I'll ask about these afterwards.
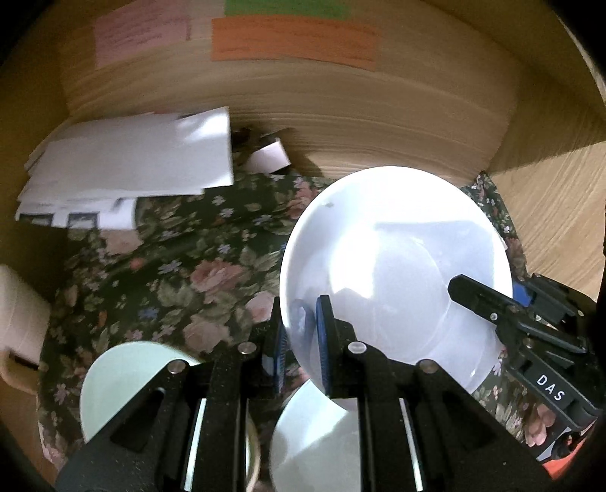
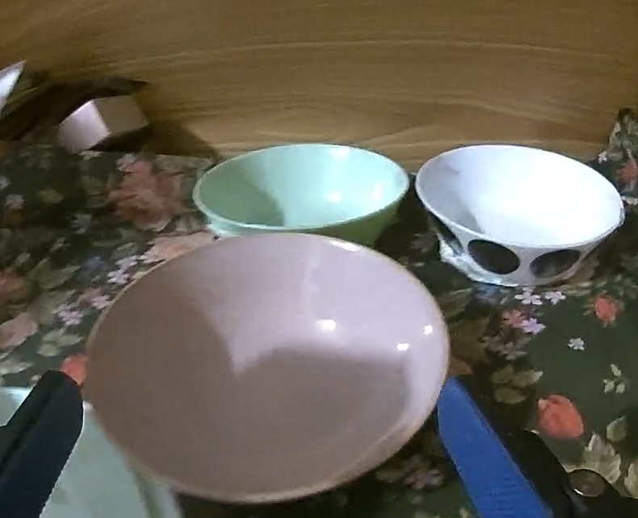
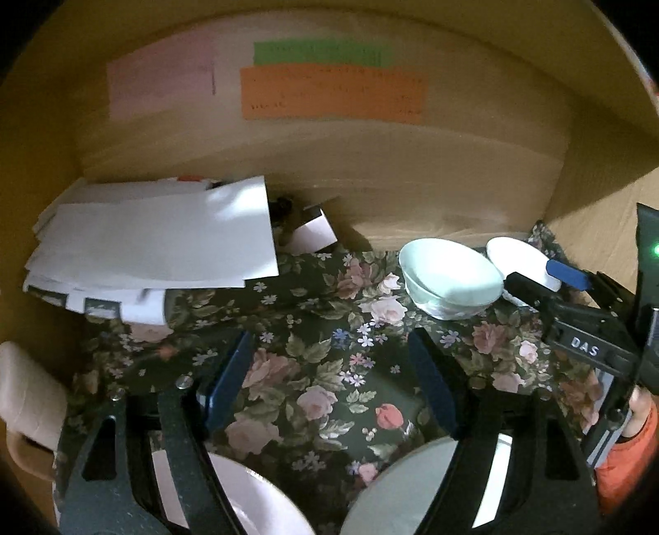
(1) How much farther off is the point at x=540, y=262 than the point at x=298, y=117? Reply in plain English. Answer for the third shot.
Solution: The gap is 8.4 centimetres.
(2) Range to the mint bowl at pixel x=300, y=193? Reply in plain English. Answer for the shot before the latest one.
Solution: It's about 39.6 centimetres away.
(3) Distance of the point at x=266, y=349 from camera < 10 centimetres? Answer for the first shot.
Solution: yes
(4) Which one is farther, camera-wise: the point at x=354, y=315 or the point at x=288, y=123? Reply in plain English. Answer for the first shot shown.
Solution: The point at x=288, y=123 is the more distant one.
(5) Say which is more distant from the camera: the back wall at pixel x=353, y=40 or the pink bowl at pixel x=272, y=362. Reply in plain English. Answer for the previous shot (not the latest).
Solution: It's the back wall.
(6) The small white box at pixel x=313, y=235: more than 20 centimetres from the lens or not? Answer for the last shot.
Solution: yes
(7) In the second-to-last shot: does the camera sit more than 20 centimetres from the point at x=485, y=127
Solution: yes
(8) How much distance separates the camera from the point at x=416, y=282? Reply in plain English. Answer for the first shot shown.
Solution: Depth: 14.7 centimetres.
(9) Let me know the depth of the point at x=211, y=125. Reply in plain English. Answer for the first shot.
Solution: I'd say 20.2 centimetres.
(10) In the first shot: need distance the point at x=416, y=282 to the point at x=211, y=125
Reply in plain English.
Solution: Roughly 23.3 centimetres in a straight line.
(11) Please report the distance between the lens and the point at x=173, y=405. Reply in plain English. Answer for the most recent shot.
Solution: About 5.8 centimetres.
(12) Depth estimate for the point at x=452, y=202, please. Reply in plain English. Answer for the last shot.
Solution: Looks like 33.6 centimetres.
